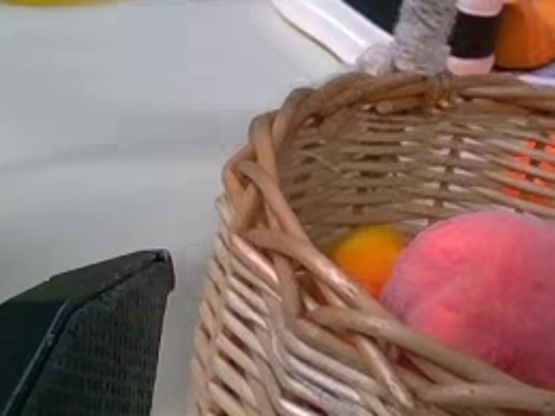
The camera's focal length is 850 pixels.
Compared with the surface at <200, 342>, is the surface at <386, 232> closer to the camera? Return JSON.
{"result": false}
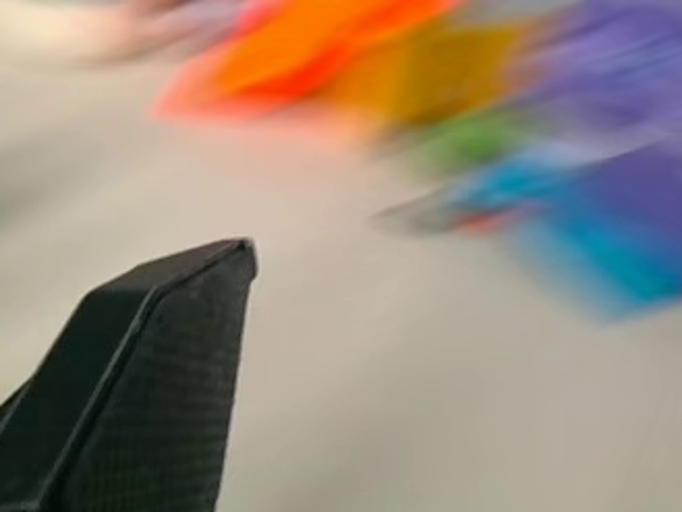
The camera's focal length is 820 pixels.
Compared with the surface at <44, 454>, is the surface at <498, 222> closer to the camera? Return JSON.
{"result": false}
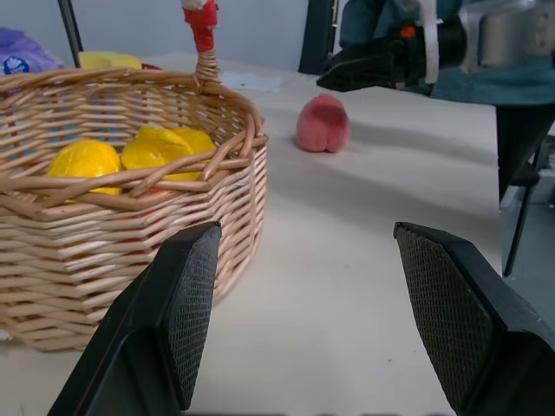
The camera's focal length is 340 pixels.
Compared with the surface at <91, 145>, is the surface at <433, 310> closer to the camera? Return JSON.
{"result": true}
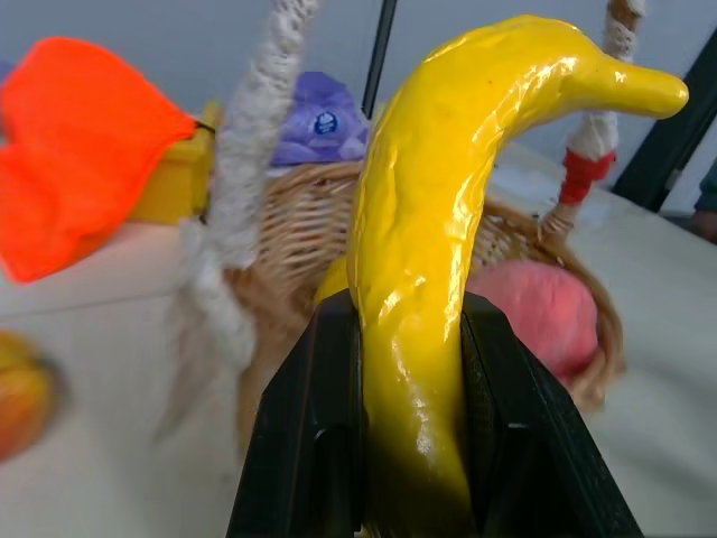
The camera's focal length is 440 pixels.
Compared with the surface at <106, 149>, is the surface at <658, 98> closer to the camera? Return JSON.
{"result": true}
